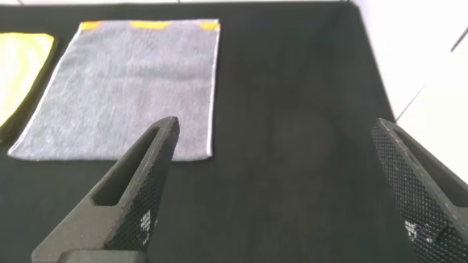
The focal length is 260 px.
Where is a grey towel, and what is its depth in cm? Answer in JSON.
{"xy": [133, 77], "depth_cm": 50.5}
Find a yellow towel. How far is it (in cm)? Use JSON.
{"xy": [26, 48], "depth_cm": 56.1}
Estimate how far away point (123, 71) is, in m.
0.514
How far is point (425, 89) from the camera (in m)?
0.383
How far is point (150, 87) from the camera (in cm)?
49.5
